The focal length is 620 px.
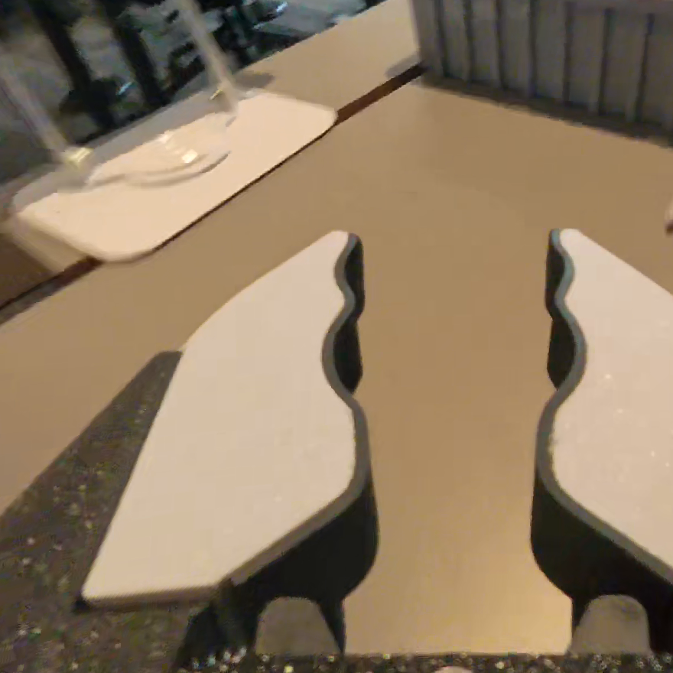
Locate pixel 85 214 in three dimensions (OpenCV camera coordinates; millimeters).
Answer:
(-178, -94, 497)

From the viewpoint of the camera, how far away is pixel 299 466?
3.04 inches

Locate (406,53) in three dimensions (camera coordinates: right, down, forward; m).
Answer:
(0.075, -0.293, 0.612)

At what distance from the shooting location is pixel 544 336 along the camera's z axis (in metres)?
0.321

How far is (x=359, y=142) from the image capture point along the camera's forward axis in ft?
1.654

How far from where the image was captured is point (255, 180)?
492 millimetres

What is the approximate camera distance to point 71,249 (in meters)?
0.475

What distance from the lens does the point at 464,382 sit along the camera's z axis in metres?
0.314

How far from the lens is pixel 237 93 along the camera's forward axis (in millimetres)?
601

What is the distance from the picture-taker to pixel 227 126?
555 mm

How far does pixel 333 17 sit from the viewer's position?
285.0 cm
